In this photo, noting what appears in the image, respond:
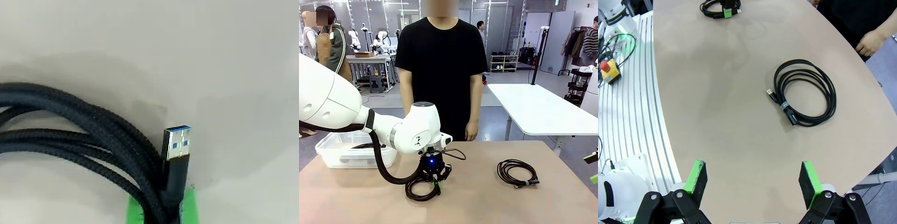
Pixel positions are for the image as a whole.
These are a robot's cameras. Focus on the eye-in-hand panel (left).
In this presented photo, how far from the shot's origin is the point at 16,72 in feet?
0.420

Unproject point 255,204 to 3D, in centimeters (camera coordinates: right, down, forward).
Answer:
(5.4, 4.7, 16.0)

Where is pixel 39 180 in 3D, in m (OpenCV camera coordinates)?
(-0.051, 0.031, 0.145)

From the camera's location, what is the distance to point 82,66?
0.129 meters

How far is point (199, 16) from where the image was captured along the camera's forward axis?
126mm

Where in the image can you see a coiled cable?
[10,143]

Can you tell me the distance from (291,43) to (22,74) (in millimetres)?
114

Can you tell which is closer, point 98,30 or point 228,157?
point 98,30

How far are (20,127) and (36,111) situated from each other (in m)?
0.011

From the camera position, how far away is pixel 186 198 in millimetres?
137

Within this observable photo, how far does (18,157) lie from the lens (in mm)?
141

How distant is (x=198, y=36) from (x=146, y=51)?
0.071 ft

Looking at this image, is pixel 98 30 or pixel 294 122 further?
pixel 294 122

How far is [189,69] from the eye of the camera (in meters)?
0.133

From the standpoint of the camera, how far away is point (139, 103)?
136 mm

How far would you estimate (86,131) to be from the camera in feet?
0.422

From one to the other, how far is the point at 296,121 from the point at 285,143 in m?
0.012
